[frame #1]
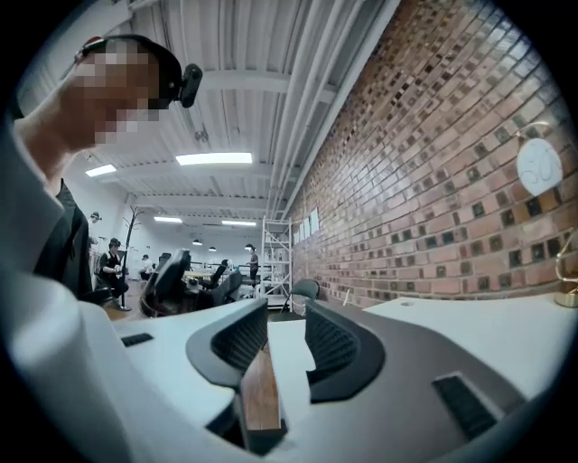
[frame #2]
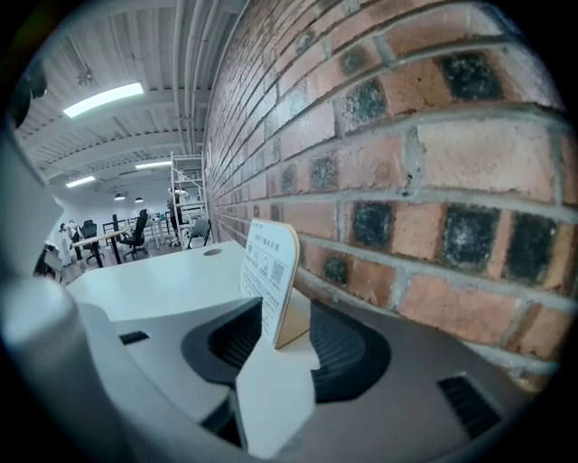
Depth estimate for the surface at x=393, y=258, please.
It's 0.11 m away.

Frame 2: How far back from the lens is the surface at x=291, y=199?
The surface at x=291, y=199 sits about 0.23 m away.

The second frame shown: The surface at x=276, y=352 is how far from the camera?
It's 0.12 m away.

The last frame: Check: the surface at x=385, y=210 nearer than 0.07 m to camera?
no

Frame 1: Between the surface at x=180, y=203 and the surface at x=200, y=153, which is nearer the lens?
the surface at x=200, y=153

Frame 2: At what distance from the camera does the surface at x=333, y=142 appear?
It's 0.14 m away.

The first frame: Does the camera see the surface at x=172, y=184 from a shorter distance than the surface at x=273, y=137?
no

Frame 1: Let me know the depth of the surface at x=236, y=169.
Roughly 2.52 m.

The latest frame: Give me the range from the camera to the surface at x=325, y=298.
Around 0.20 m.

